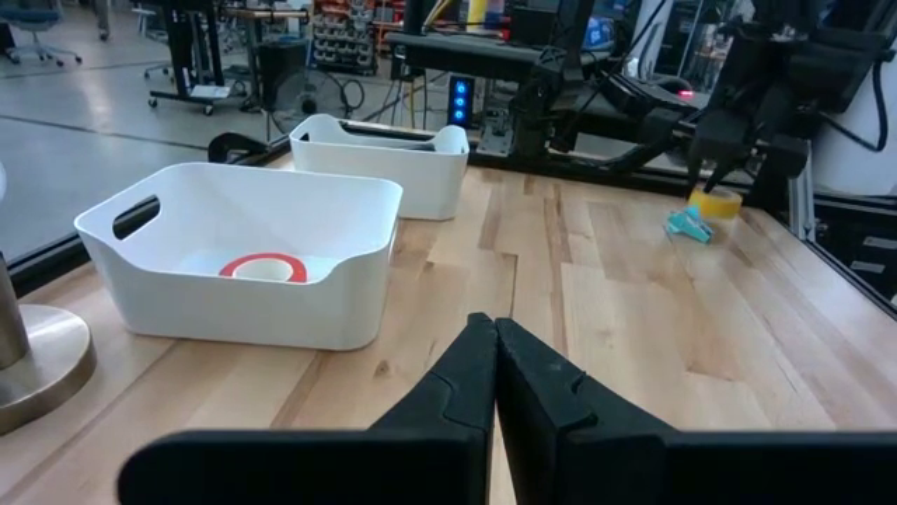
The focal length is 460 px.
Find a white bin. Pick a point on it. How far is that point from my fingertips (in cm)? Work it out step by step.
Where the fingertips would meet: at (494, 336), depth: about 11.0 cm
White bin: at (238, 211), depth: about 38.3 cm
Ahead = object depth - fingertip depth = 38.3 - 11.0 = 27.3 cm
Right of the fingertips: about -19.1 cm
Down from the fingertips: about -5.8 cm
Straight-line distance = sqrt(ahead^2 + right^2 + down^2) = sqrt(27.3^2 + (-19.1)^2 + (-5.8)^2) = 33.8 cm
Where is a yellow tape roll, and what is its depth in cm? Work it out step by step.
Position in the image: (718, 204)
Opposite edges: (690, 201), (740, 205)
Size in the image = sqrt((740 - 690)^2 + (205 - 201)^2) = 50 px
Physical size: about 6.3 cm
Distance = focal length * physical size / size in the image = 460 * 6.3 / 50 = 58.0 cm
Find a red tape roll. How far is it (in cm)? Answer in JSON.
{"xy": [297, 268], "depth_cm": 36.0}
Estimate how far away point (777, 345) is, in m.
0.368
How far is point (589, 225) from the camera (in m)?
0.552
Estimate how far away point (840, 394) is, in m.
0.323
